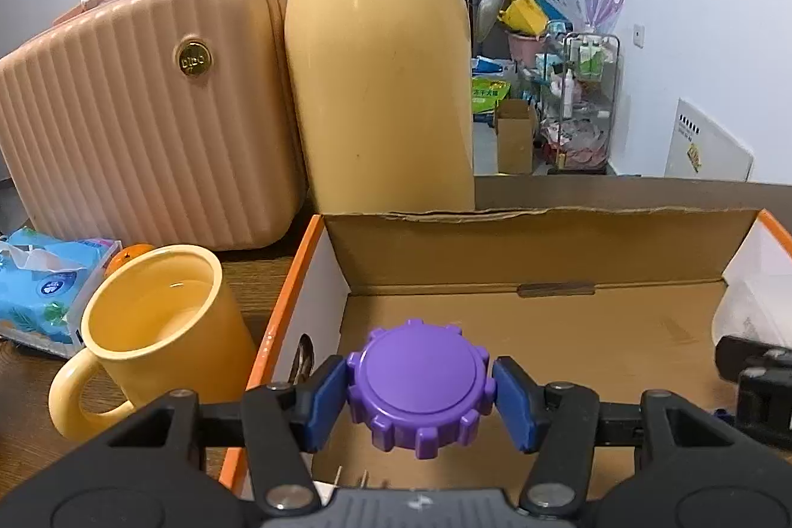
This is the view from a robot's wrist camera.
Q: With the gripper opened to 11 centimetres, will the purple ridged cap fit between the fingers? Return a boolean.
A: True
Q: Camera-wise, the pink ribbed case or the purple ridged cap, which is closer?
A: Pretty sure it's the purple ridged cap.
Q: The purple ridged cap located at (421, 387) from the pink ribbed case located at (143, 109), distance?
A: Approximately 29.0 centimetres.
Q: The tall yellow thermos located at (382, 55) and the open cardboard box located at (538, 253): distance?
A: Approximately 16.8 centimetres.
